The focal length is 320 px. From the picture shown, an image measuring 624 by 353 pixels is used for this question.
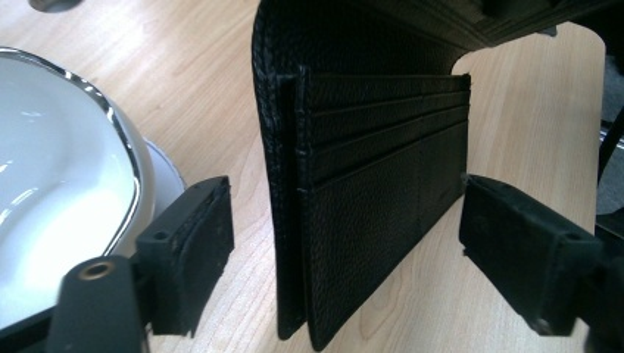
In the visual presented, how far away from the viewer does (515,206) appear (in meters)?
0.07

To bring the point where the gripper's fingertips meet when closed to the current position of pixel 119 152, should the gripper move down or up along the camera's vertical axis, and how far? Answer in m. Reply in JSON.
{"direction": "up", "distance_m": 0.019}

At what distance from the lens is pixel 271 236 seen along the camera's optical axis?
220 millimetres

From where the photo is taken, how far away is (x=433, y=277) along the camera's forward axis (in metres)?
0.21

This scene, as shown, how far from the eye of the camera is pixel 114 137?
15.1 centimetres

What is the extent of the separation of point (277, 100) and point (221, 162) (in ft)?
0.59

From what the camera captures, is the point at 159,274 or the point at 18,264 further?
the point at 18,264

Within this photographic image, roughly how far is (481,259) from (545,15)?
0.11 meters

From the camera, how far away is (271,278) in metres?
0.21

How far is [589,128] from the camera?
0.28 meters

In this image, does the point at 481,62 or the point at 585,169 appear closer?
the point at 585,169

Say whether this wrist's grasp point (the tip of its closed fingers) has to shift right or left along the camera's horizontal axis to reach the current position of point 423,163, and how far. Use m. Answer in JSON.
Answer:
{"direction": "right", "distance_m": 0.048}

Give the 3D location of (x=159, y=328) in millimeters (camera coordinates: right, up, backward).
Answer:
(-34, -34, -70)

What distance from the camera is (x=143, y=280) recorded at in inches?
2.59

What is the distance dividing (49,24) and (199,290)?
346 mm

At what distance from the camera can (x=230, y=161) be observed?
0.24m

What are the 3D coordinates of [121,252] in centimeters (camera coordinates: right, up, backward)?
(-8.5, -3.4, -14.2)

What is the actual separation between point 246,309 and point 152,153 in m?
0.12

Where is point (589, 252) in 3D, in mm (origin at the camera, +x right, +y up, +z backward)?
(53, -14, -60)

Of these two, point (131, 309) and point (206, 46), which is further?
point (206, 46)

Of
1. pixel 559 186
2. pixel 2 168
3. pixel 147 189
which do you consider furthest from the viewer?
pixel 559 186

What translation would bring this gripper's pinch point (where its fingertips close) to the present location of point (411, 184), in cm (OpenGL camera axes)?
(4.0, 0.3, -4.6)

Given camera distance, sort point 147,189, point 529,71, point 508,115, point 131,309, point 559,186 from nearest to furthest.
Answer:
point 131,309 → point 147,189 → point 559,186 → point 508,115 → point 529,71

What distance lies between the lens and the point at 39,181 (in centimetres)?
19.6

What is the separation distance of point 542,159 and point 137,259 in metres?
0.30

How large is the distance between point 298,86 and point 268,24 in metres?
0.01

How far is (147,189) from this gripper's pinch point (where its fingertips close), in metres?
0.10
